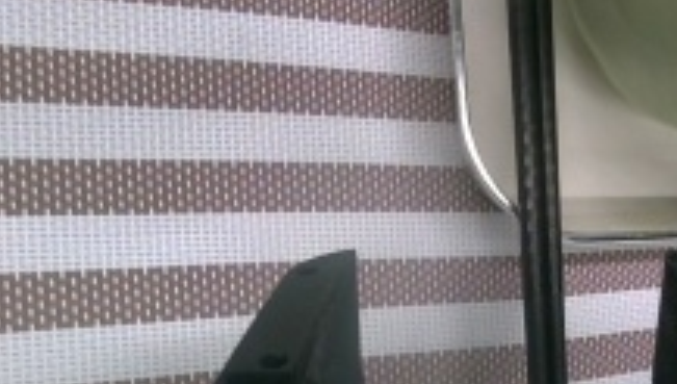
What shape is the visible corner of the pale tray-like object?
The corner is rounded.
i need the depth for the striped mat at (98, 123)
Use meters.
0.149
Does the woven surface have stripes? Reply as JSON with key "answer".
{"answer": "yes"}
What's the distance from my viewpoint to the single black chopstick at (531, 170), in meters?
0.148
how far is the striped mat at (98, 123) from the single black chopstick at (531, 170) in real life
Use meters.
0.092
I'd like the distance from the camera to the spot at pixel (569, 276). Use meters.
0.172
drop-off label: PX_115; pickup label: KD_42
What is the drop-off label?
PX_115
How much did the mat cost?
Can't tell from the photo.
